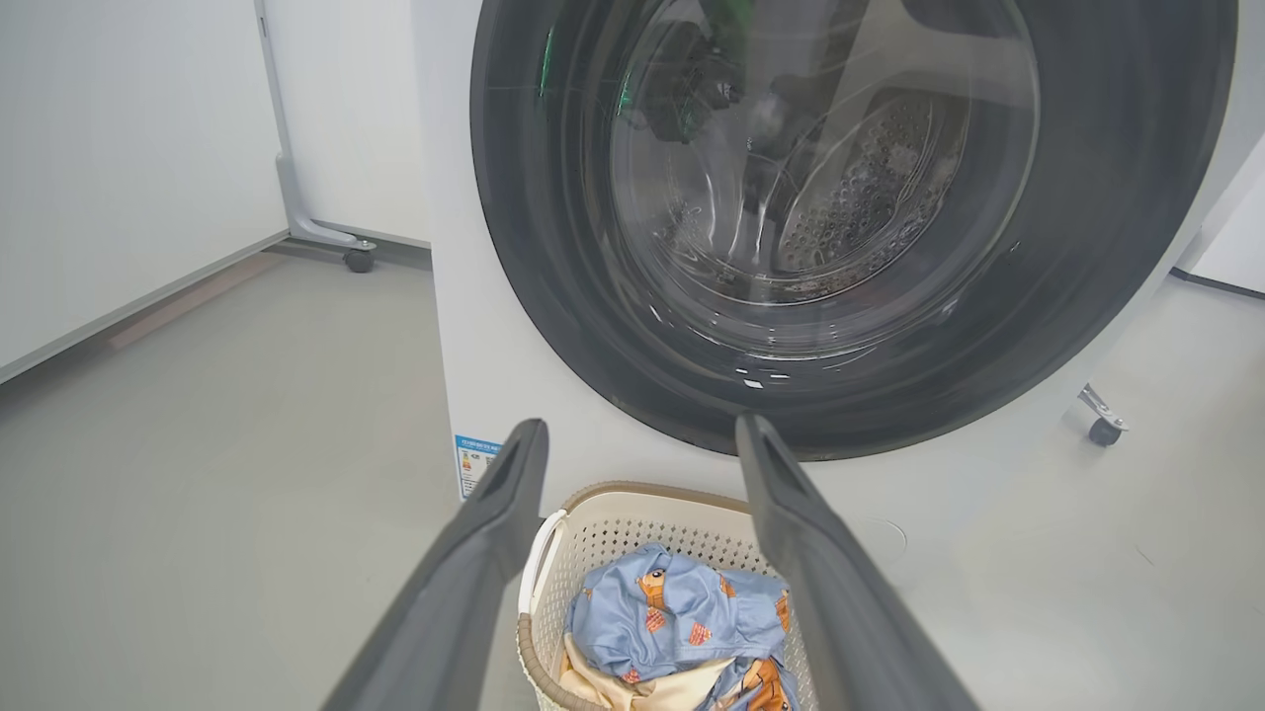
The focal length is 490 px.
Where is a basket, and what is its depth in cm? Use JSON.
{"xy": [626, 514], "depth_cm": 41.9}
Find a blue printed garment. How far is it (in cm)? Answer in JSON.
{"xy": [665, 615], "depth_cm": 40.3}
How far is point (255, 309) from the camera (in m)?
0.748
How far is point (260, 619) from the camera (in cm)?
40.7
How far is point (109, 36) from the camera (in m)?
0.544
